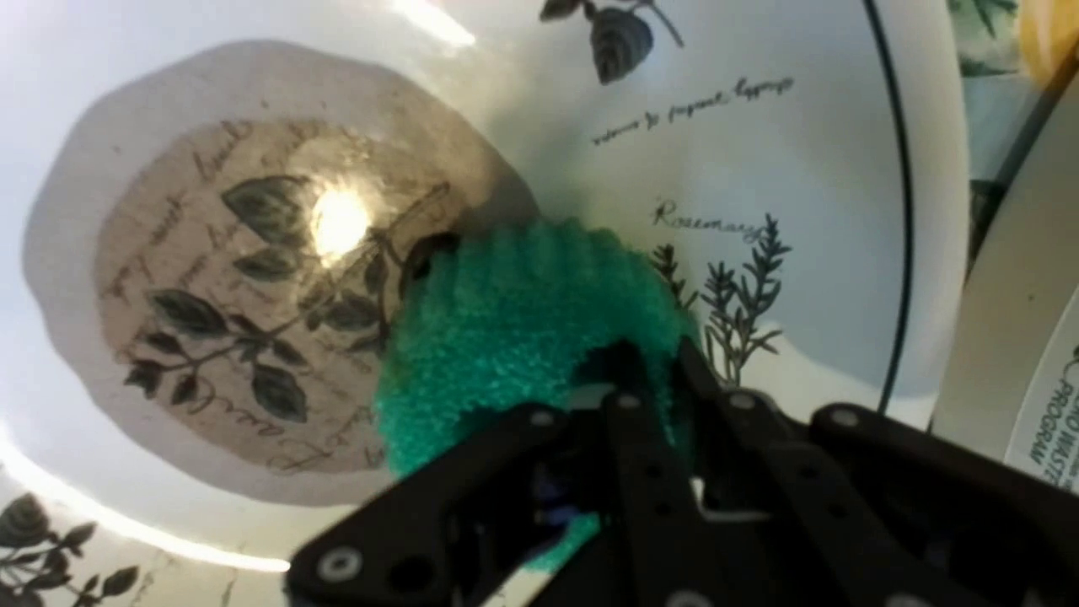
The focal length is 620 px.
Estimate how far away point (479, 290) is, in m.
0.152
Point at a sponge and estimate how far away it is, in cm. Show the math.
Pixel: (541, 293)
Opposite edges: (381, 369), (673, 297)
Apparent size = sqrt((673 - 381)**2 + (369 - 297)**2) = 301 px
Actual size ~ 7.8 cm
Distance = focal length * actual size / apparent size = 620 * 7.8 / 301 = 16.1 cm
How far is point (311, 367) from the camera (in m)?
0.193
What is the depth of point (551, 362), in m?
0.150
